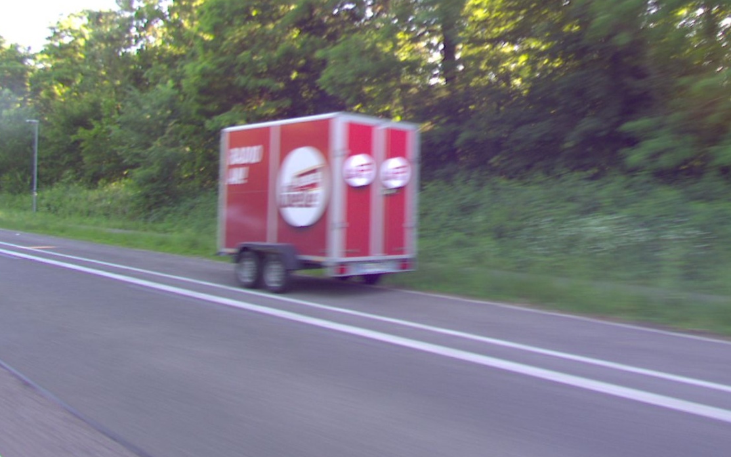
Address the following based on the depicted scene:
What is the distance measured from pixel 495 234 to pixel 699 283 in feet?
16.3

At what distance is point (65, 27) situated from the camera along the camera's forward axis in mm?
55079

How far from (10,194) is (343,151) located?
139ft

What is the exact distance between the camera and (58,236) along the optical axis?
24.7 meters

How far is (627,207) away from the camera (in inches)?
534

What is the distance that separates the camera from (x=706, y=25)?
500 inches

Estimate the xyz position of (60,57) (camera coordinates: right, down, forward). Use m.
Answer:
(-25.09, -13.95, 57.63)

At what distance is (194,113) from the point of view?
29.4m

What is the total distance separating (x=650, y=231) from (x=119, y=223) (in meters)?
25.2

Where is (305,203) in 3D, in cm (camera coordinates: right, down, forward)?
(-85, -37, 980)

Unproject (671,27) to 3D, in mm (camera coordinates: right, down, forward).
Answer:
(6622, -4215, 13185)

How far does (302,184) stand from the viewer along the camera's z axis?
987 centimetres

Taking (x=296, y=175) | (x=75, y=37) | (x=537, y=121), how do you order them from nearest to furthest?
(x=296, y=175) < (x=537, y=121) < (x=75, y=37)

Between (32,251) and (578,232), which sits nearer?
(578,232)

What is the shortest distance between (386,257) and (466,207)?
7.66 m

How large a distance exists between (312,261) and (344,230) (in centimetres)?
65

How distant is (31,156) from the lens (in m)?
44.9

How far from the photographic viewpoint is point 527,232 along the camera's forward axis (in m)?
14.6

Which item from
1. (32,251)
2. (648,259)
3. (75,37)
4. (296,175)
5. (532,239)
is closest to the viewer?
(296,175)

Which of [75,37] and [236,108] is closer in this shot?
[236,108]

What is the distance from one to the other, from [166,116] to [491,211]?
16.9 meters

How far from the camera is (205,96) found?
27.8m

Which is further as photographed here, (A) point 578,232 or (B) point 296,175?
(A) point 578,232
